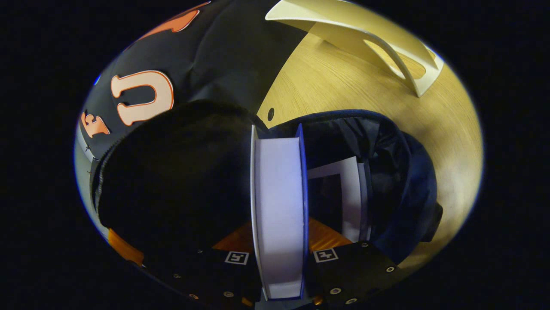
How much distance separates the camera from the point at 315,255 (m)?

approx. 0.068 m

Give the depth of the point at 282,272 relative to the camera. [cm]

approx. 8.2 cm

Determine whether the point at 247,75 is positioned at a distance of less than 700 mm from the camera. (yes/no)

yes

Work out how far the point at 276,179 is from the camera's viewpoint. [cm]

approx. 10.4 cm

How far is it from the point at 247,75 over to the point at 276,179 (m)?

approx. 0.491 m

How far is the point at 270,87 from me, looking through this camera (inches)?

approx. 19.6 in

